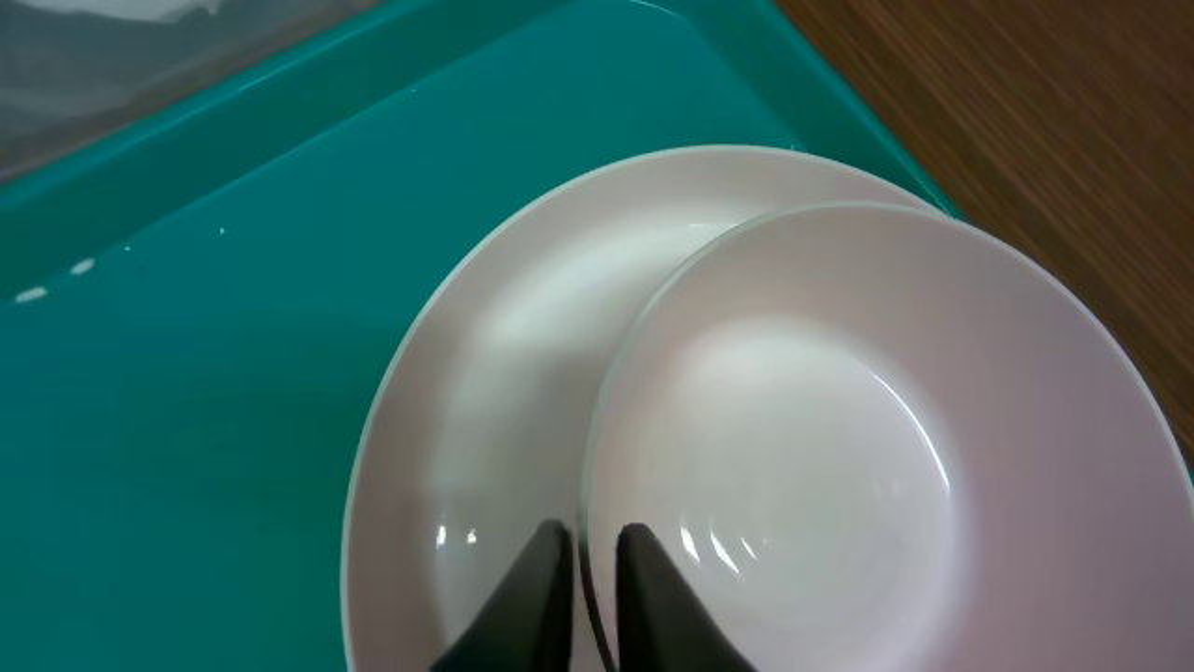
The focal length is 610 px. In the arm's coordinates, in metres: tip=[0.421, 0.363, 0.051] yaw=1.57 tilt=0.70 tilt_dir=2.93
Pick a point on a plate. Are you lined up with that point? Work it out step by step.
Plate: at (885, 448)
Where the gripper would land if lowered vertically: (552, 532)
Offset right in the picture ≈ 0.073 m
Offset up in the picture ≈ 0.020 m
Picture right, in the arm's axes = (cos(yaw), sin(yaw)) = (cos(1.57), sin(1.57)) = (0.001, 1.000)
Picture up, in the arm's axes = (-sin(yaw), cos(yaw)) = (-1.000, 0.001)
Move = offset right × picture right + offset up × picture up = 0.073 × (0.001, 1.000) + 0.020 × (-1.000, 0.001) = (-0.020, 0.073) m
New position = tip + move = (0.421, 0.363) + (-0.020, 0.073) = (0.401, 0.436) m
Length of the move = √((-0.020)² + 0.073²) = 0.076 m
Lined up (within 0.02 m)? 0.076 ≥ 0.02, so no
